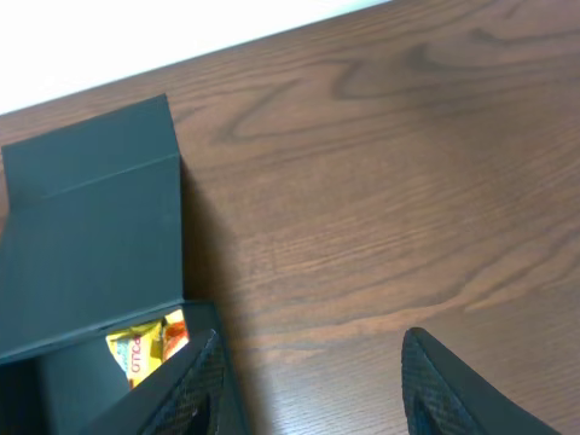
From the camera's point of view, is the surface at 80,140 or the surface at 473,198 farther away?
surface at 80,140
What is the depth value of the surface at 311,135, in cm? Roughly is fine. Leave out the unit.
43
Give me the depth of the surface at 190,296. Answer in cm. Roughly is fine. Leave out the unit.
41
depth of the surface at 494,222
Answer in cm. Roughly is fine. Leave out the unit.
38
Depth estimate for the surface at 416,241, please. Answer in cm. Roughly is fine. Leave out the unit.
39
What's the range from the camera to the surface at 255,127, in cm? Roughly is fine. Leave out the unit.
44
